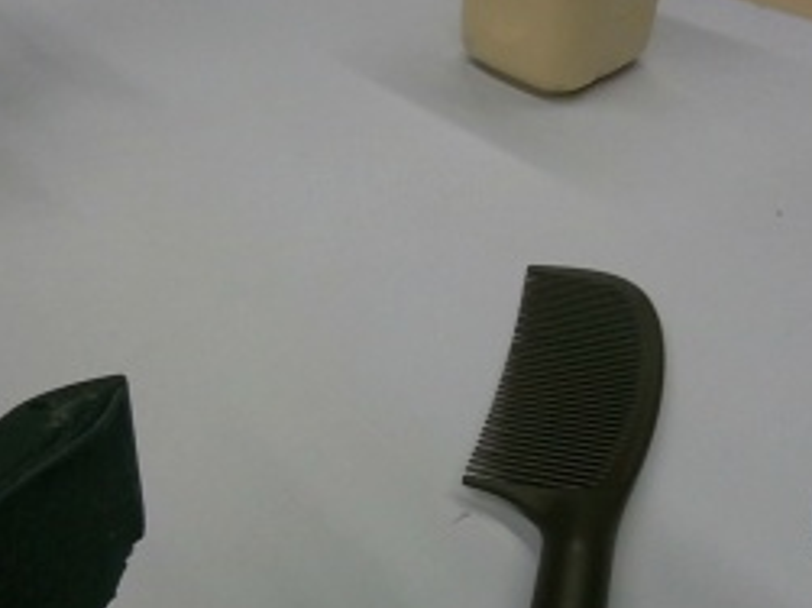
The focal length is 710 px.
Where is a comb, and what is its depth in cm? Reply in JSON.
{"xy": [577, 396], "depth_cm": 22.9}
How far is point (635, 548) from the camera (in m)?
0.20
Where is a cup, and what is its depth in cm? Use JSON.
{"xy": [561, 21], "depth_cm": 32.5}
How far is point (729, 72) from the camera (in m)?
0.38
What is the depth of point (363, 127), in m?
0.35
